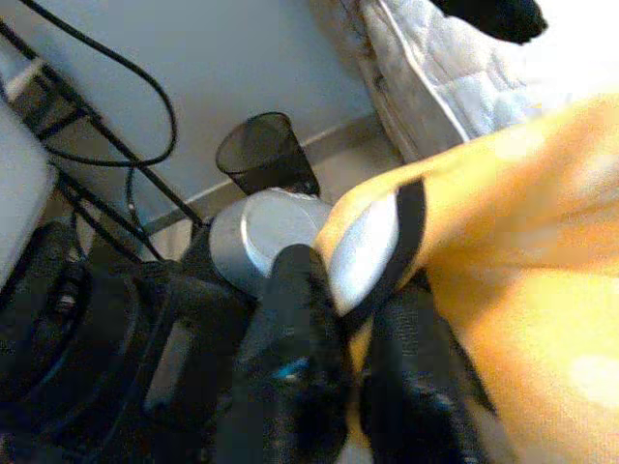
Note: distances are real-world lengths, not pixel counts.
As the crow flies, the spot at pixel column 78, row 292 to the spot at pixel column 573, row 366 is fourteen centimetres.
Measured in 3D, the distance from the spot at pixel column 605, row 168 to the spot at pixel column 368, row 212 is five centimetres.
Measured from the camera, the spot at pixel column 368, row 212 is seven centimetres away.
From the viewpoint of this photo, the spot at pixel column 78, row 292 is thirteen centimetres away.
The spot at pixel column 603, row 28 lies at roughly thirty-two centimetres from the camera.
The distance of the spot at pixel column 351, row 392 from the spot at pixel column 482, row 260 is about four centimetres.
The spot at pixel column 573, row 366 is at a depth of eight centimetres.
